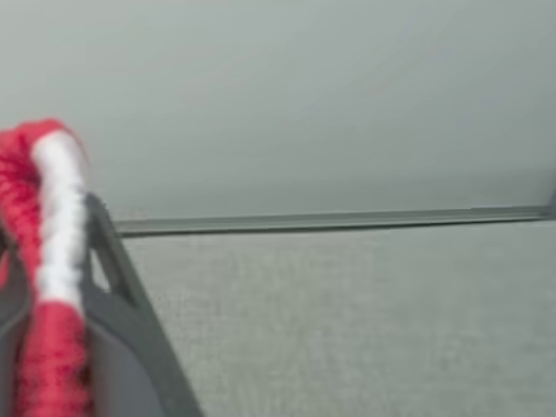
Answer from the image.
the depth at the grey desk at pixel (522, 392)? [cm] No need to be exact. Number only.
25

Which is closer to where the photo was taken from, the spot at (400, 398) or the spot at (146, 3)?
spot at (400, 398)

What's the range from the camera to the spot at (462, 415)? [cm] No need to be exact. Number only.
24

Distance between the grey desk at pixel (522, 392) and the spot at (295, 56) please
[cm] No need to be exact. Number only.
39

